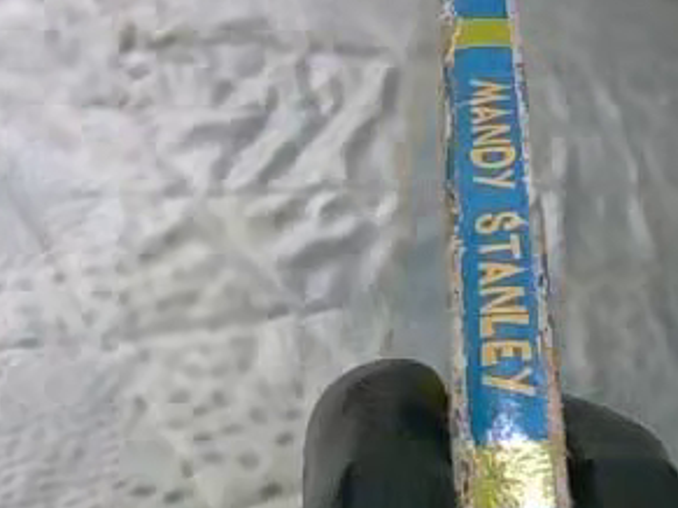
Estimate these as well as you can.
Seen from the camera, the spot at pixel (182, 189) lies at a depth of 0.527 m.
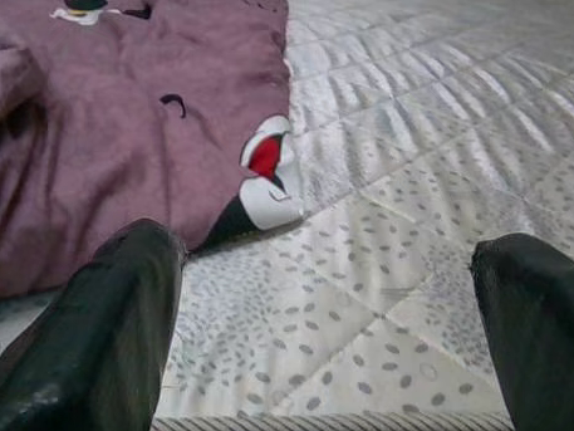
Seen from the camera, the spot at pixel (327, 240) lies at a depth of 0.359 m.
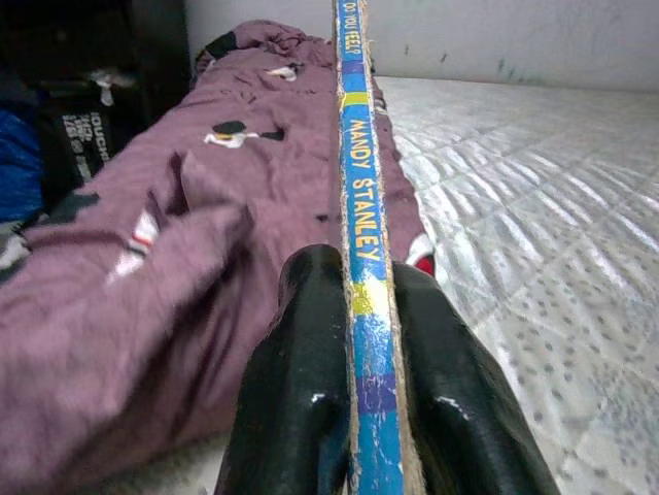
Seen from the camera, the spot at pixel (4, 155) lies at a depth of 1.143 m.
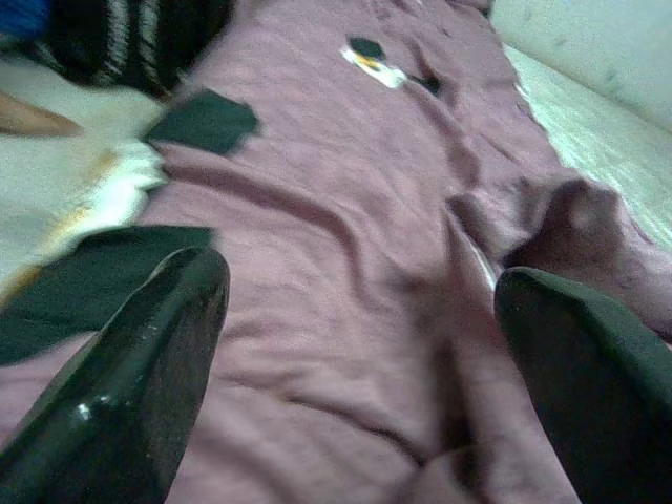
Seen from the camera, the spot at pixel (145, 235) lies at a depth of 0.198 m.
